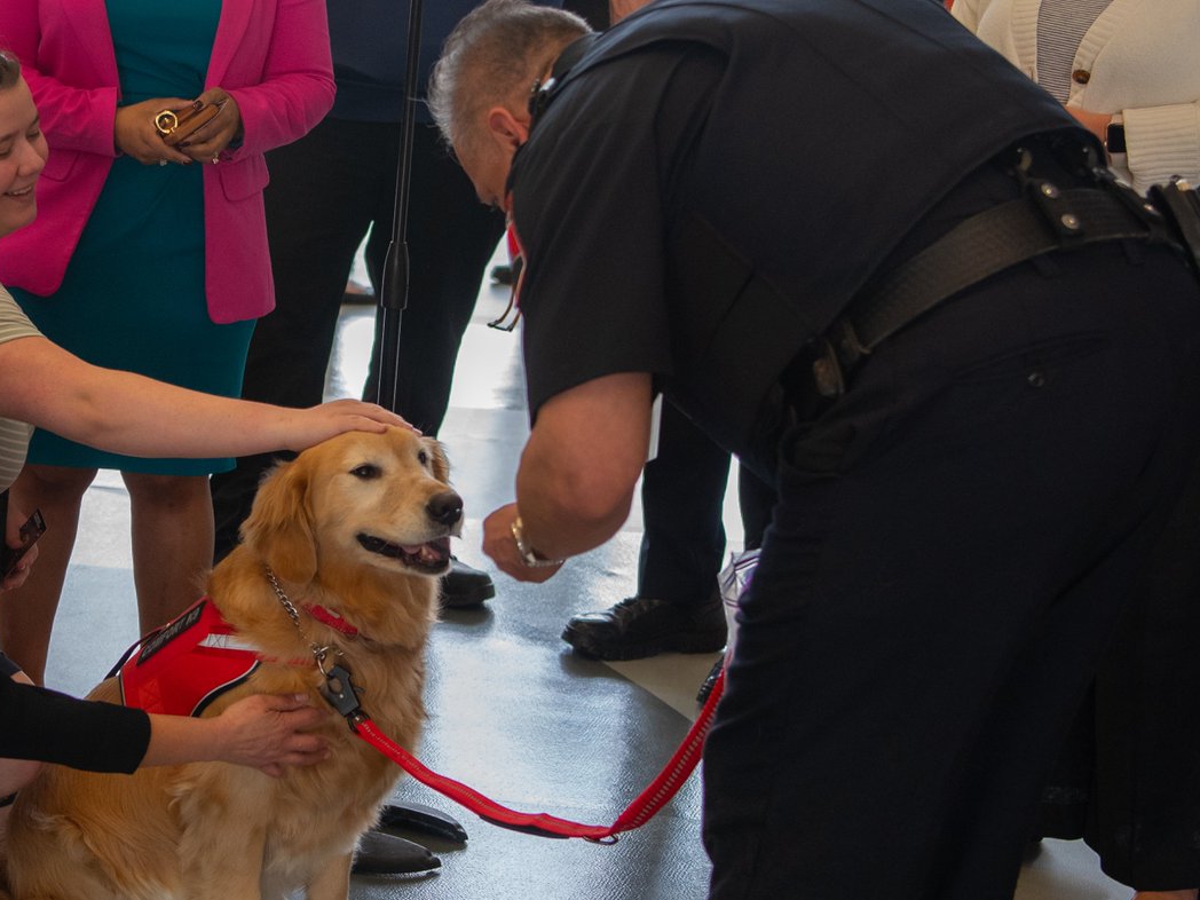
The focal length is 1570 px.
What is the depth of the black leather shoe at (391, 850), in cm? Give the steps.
Opposite edges: (356, 850), (441, 865)
Physical size parallel to the image plane ~ 12.3 cm
Size in the image = sqrt((441 - 356)**2 + (865 - 850)**2) = 86 px
Depth = focal length * physical size / size in the image = 1570 * 12.3 / 86 = 224.5 cm
